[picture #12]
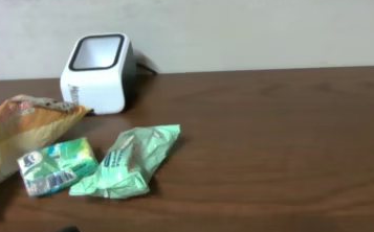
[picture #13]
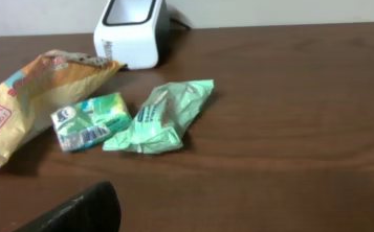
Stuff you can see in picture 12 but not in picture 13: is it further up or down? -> Up.
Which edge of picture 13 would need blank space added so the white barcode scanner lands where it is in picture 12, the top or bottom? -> Top.
